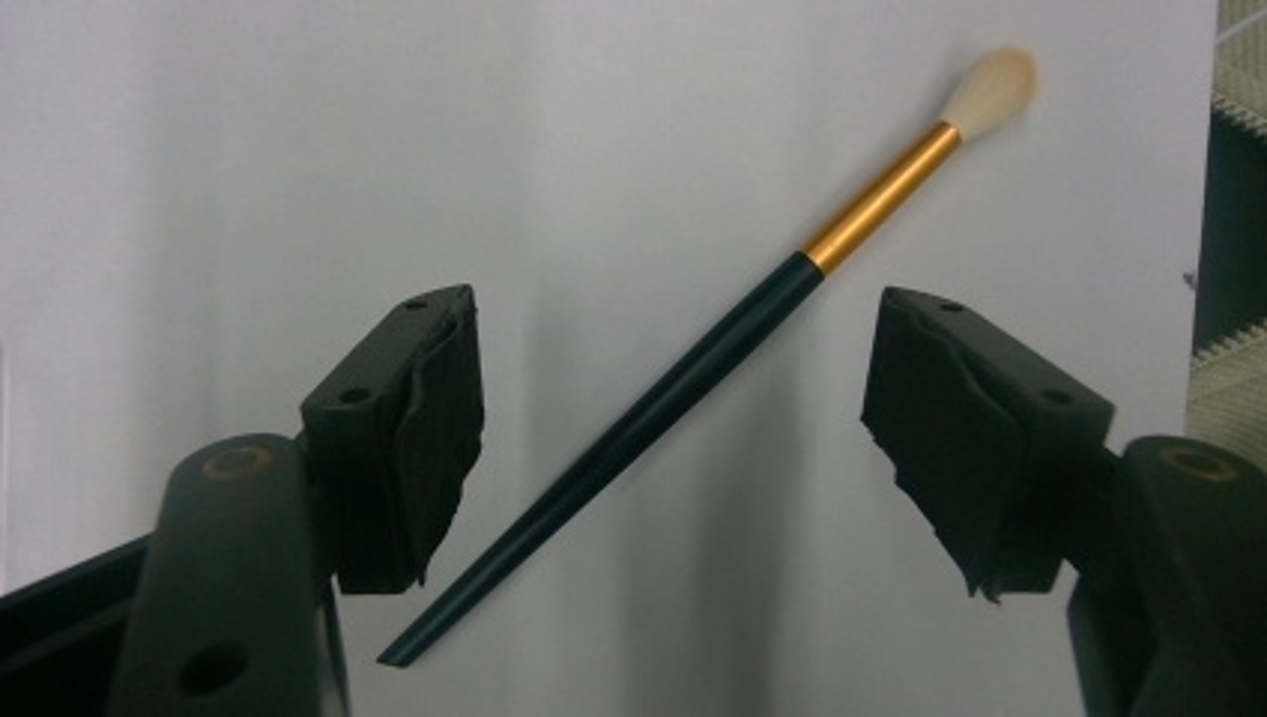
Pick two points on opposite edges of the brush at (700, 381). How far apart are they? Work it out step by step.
True size ~ 15.4 cm
Endpoints: (456, 622), (1028, 59)
Size in the image = sqrt((1028 - 456)**2 + (622 - 59)**2) = 803 px
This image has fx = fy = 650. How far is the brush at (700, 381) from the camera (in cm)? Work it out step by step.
Distance = focal length * true size / size in the image = 650 * 15.4 / 803 = 12.5 cm
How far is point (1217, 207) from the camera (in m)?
0.130
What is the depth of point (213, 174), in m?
0.119
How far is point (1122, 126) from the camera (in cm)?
12.7
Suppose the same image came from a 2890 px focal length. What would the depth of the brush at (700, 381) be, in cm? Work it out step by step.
Distance = focal length * true size / size in the image = 2890 * 15.4 / 803 = 55.4 cm
